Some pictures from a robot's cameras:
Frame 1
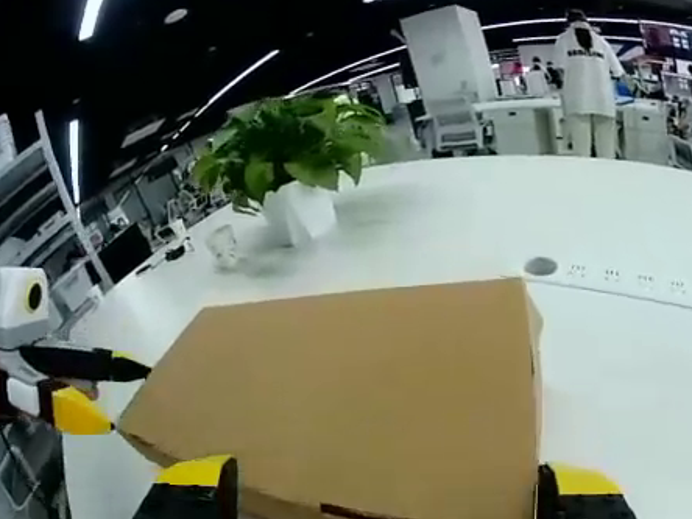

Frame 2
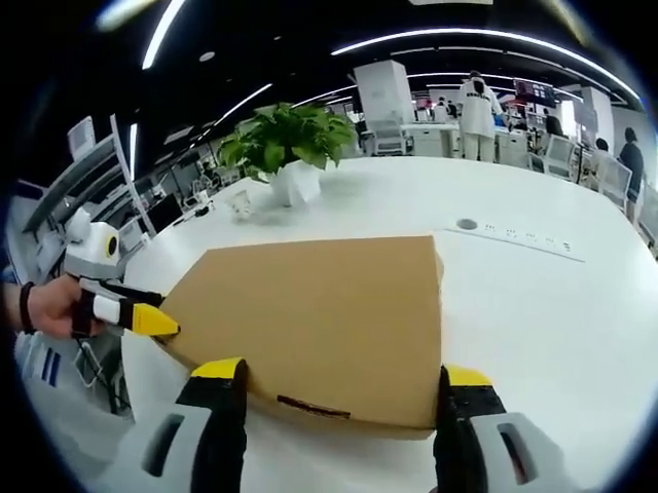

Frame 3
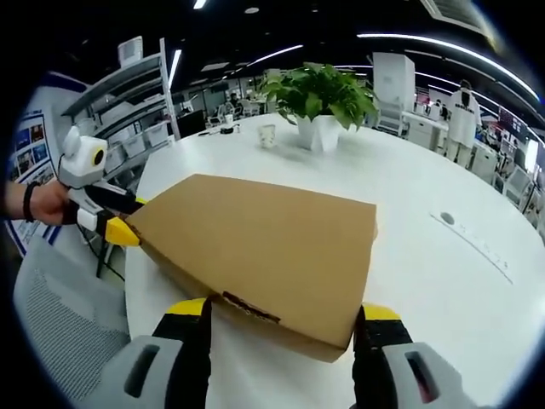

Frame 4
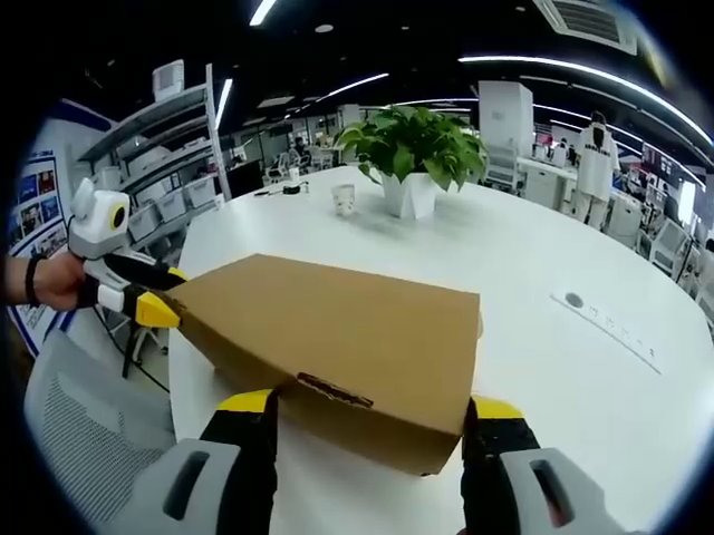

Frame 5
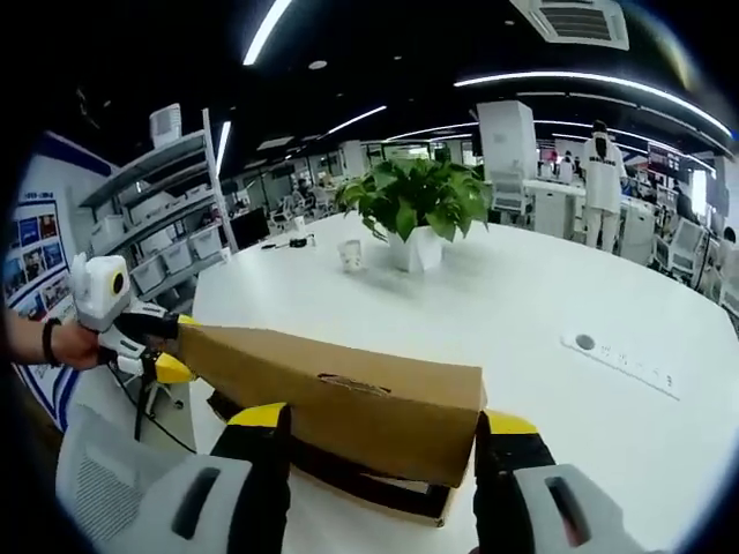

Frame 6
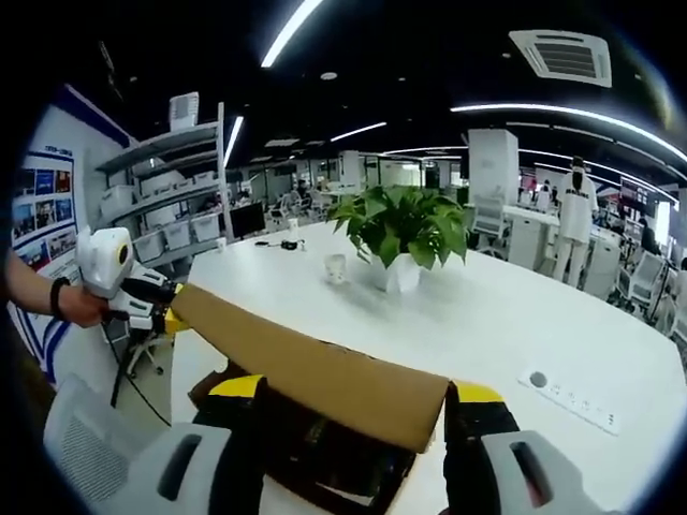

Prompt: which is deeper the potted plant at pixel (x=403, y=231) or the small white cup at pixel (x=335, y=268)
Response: That would be the small white cup.

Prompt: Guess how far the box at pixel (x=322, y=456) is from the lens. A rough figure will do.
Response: The box at pixel (x=322, y=456) sits about 19 cm away.

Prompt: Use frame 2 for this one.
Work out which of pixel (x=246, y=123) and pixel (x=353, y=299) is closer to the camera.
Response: Closer: pixel (x=353, y=299)

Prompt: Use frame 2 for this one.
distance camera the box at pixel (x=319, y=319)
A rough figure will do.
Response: It's roughly 13 cm from the lens.

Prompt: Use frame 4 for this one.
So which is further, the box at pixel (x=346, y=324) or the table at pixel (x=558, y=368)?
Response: The table is the more distant one.

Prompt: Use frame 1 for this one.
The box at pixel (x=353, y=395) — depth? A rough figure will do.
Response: The camera is 15 cm from the box at pixel (x=353, y=395).

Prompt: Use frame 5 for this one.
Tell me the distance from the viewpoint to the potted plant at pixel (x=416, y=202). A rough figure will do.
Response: Looks like 53 cm.

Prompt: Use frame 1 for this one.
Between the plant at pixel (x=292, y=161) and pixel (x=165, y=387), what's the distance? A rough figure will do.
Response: My estimate is 42 cm.

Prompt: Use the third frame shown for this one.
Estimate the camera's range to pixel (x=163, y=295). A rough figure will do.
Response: Approximately 21 cm.

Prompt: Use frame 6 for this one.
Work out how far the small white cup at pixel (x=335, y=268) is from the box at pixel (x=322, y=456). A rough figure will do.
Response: That's roughly 56 cm.

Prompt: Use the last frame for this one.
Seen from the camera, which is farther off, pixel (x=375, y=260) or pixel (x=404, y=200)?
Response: It would be pixel (x=375, y=260).

